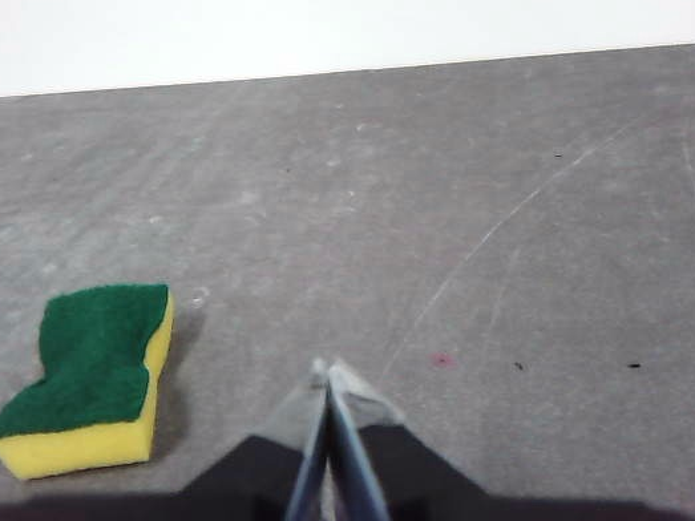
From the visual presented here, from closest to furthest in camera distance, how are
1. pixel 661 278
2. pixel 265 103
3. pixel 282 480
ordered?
pixel 282 480 < pixel 661 278 < pixel 265 103

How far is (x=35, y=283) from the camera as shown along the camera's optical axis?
0.413m

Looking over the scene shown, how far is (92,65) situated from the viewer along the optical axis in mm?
794

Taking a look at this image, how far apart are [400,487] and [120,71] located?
0.826 m

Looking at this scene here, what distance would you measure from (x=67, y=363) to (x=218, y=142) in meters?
0.357

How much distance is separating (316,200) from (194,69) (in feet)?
1.333

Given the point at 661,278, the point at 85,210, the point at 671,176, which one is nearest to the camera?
the point at 661,278

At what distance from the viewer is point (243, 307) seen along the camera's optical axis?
14.36 inches

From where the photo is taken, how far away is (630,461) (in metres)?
0.250

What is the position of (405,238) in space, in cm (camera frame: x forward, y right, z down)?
(41.2, 4.0, -1.5)

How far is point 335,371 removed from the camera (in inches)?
4.89

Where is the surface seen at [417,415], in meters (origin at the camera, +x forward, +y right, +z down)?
(0.282, 0.033, 0.073)

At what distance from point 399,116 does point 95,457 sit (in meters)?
0.455

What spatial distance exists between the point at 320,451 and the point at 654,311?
27.2cm

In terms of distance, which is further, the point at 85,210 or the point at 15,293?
the point at 85,210

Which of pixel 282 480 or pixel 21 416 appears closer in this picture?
pixel 282 480

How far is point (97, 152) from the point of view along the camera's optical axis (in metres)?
0.618

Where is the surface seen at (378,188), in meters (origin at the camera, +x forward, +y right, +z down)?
(0.482, 0.025, -0.058)

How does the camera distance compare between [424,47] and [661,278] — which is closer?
[661,278]

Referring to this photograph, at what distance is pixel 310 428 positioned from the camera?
0.324 ft

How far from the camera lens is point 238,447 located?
0.092 m

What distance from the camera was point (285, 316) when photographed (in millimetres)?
353

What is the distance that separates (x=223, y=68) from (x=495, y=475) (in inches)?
26.10
